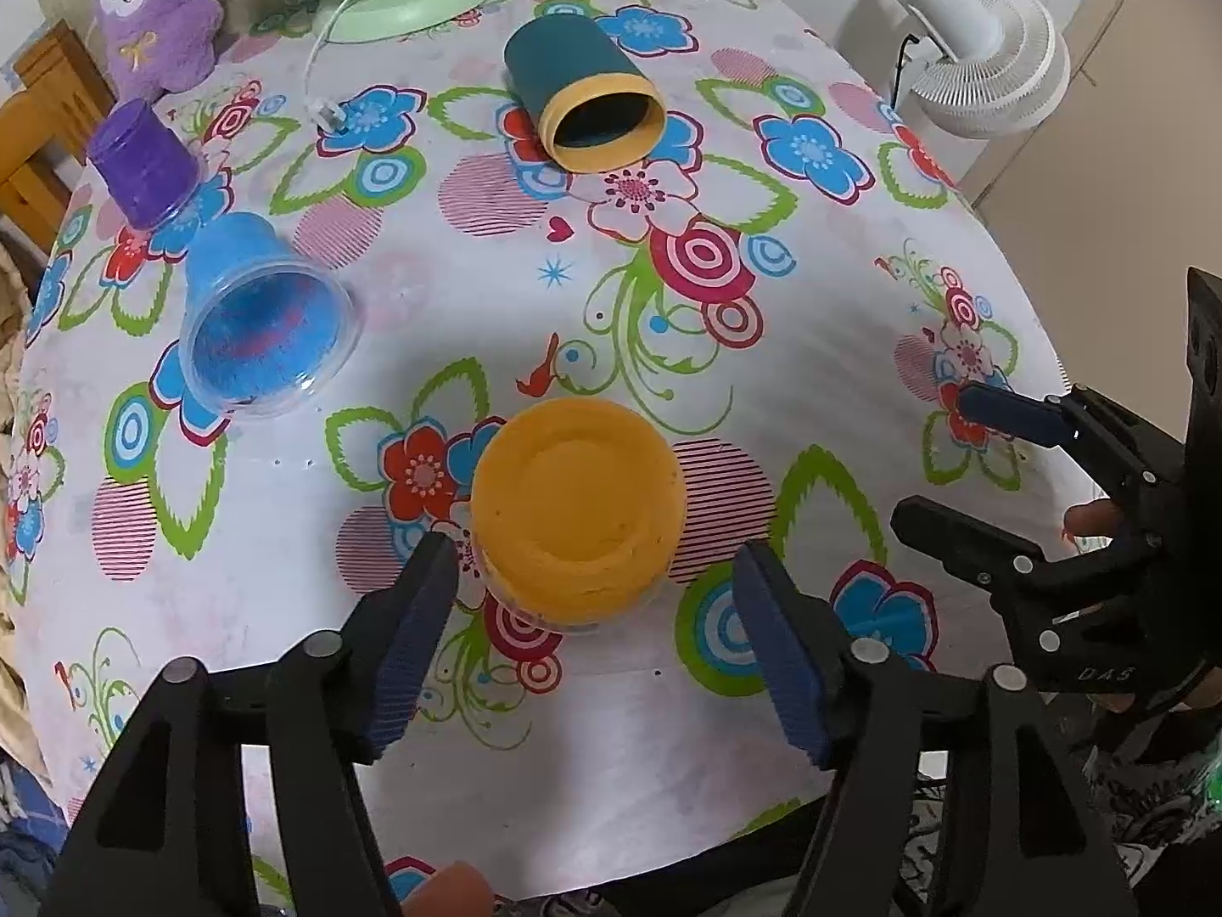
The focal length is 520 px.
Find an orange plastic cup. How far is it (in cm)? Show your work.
Position in the image: (577, 489)
Edges: (472, 526), (685, 495)
Span in the image = √((685 − 472)² + (526 − 495)²) = 215 px
Physical span ≈ 5.3 cm
Depth = focal length × physical span ÷ span in the image = 520 × 5.3 ÷ 215 = 12.8 cm
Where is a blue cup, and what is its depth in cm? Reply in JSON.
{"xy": [271, 324], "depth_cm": 22.1}
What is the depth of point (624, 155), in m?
0.27
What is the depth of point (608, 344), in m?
0.23
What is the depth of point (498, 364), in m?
0.22
